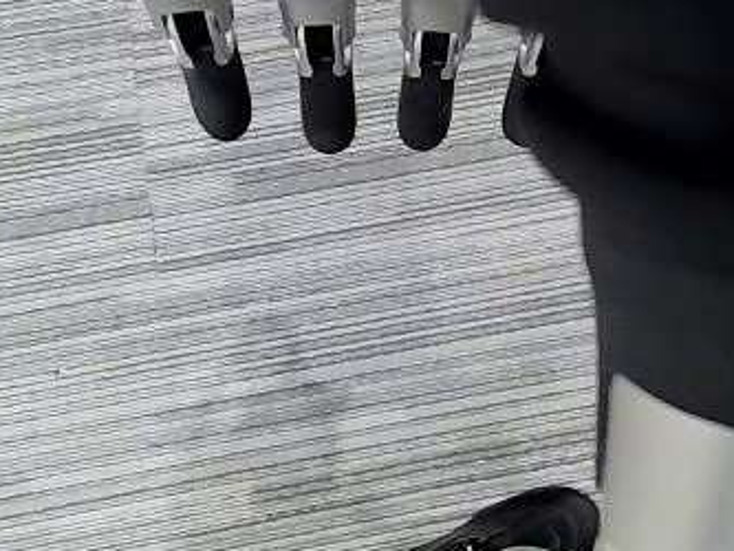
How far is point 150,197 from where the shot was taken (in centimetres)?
65.3

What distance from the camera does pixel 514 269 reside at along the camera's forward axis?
0.615m

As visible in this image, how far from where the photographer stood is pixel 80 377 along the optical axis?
1.984 feet

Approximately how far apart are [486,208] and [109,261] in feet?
1.134

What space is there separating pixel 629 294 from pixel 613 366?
12 millimetres

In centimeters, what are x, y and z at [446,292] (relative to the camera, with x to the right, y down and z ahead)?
(7.3, 1.5, 61.2)

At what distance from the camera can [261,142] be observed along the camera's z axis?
2.181 ft

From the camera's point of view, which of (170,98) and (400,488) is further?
(170,98)

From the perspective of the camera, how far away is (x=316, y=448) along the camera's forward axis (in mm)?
578

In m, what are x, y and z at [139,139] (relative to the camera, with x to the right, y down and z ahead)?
(-0.213, -0.129, 0.671)

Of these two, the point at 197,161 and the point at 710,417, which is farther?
the point at 197,161

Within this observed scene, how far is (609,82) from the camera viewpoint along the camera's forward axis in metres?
0.057

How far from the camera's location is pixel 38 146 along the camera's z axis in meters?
0.670

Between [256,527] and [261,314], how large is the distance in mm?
179

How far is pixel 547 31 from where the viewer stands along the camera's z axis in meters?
0.061

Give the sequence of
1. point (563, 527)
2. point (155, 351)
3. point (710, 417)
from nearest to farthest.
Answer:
point (710, 417)
point (563, 527)
point (155, 351)

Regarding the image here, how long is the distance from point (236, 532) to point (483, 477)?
0.677 ft

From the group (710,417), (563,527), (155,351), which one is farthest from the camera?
(155,351)

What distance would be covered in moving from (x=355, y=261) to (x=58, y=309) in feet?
0.863

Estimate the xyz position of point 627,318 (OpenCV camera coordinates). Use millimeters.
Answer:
(27, 4, 68)

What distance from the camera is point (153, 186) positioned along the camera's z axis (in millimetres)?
656

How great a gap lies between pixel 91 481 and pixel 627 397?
586mm
